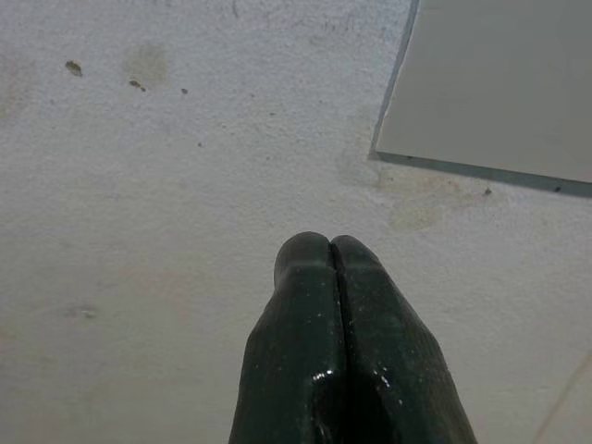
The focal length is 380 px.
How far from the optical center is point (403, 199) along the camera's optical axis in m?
0.26

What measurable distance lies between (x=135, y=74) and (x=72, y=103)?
0.04 meters

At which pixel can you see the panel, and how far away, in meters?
[499, 84], 0.225 meters

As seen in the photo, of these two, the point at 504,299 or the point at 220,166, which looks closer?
the point at 220,166

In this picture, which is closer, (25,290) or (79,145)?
(79,145)

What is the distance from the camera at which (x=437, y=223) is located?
0.898 feet

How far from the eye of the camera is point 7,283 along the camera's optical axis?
0.885 feet

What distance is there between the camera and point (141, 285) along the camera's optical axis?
280 mm

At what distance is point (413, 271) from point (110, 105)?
0.24 metres

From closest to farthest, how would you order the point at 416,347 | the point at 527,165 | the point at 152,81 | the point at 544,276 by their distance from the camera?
the point at 416,347 < the point at 152,81 < the point at 527,165 < the point at 544,276

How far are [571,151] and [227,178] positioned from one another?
23.0cm

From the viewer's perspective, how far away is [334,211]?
262 millimetres

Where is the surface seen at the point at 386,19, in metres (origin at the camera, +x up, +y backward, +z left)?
(0.112, -0.206, -0.048)

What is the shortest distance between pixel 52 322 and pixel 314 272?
0.30 metres

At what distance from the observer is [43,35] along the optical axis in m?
0.20

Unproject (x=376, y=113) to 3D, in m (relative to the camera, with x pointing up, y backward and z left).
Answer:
(0.067, -0.231, -0.048)

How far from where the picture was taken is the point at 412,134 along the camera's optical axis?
238mm

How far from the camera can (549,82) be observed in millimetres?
225
